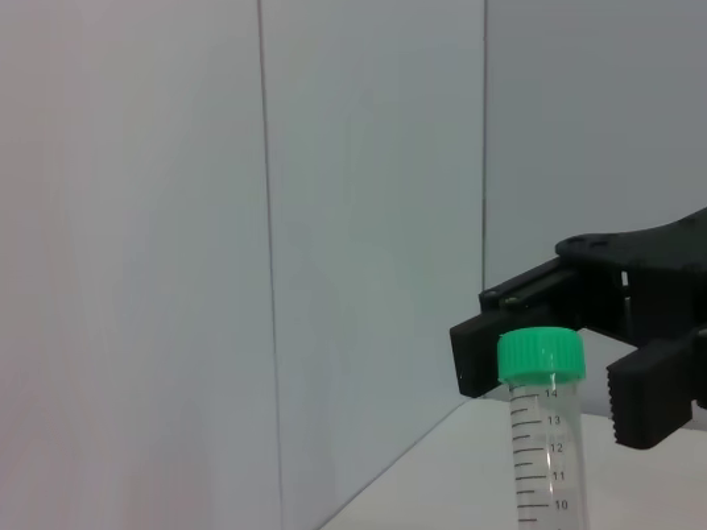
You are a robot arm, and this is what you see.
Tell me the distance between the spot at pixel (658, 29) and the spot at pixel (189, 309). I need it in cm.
about 52.4 cm
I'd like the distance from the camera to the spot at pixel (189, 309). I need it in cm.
about 45.8 cm
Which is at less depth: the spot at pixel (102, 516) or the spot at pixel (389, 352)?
the spot at pixel (102, 516)
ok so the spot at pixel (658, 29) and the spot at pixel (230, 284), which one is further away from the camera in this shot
the spot at pixel (658, 29)
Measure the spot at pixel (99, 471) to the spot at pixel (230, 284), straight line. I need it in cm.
about 13.3 cm
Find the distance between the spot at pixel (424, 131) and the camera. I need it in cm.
about 71.0 cm
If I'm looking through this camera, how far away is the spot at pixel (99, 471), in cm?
about 40.8 cm
